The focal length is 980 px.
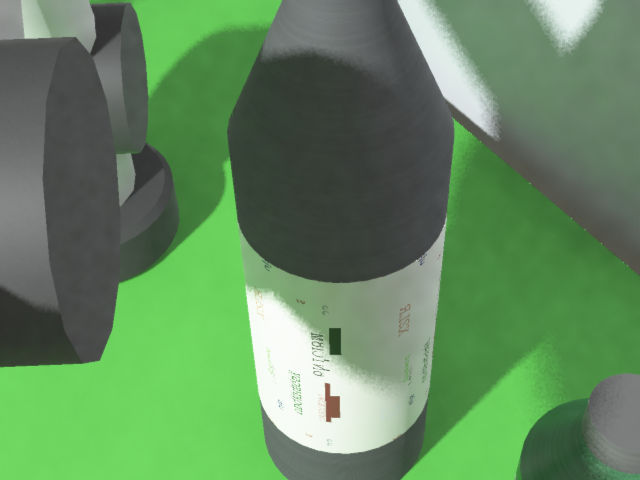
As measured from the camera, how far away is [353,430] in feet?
1.300

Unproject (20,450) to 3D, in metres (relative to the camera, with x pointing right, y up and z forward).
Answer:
(-0.141, -0.099, 0.460)

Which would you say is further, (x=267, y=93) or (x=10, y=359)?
(x=267, y=93)

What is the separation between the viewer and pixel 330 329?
347mm

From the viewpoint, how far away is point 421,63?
0.303 meters

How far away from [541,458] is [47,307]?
20.7 cm

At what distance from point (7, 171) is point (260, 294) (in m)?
0.179

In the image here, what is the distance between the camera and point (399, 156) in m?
0.300

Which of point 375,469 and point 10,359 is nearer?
point 10,359

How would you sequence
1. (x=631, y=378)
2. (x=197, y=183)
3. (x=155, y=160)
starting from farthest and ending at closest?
1. (x=197, y=183)
2. (x=155, y=160)
3. (x=631, y=378)

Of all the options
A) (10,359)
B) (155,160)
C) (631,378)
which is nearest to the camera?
(10,359)

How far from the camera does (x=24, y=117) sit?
0.613ft

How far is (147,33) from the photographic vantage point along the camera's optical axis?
684mm

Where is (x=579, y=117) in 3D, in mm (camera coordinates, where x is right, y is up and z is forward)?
(143, 68, 541)

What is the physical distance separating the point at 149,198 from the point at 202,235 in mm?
43

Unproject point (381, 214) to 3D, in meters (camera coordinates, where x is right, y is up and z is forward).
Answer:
(0.019, 0.008, 0.307)

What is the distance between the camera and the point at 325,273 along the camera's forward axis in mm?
325

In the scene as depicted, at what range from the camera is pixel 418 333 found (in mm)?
370

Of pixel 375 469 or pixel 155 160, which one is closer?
pixel 375 469

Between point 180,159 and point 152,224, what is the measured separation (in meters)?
0.089

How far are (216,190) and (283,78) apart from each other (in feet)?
0.944

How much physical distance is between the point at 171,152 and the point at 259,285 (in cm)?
26.6

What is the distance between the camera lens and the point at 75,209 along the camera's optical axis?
0.681 feet
